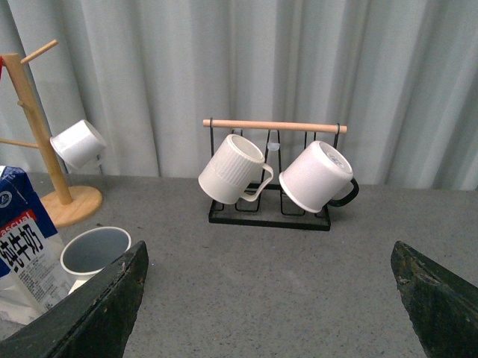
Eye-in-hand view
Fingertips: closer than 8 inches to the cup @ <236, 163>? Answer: no
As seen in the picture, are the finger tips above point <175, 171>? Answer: no
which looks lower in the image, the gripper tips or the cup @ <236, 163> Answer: the gripper tips
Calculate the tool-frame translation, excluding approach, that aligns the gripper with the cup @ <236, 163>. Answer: left: 0.6 inches, then down: 5.5 inches
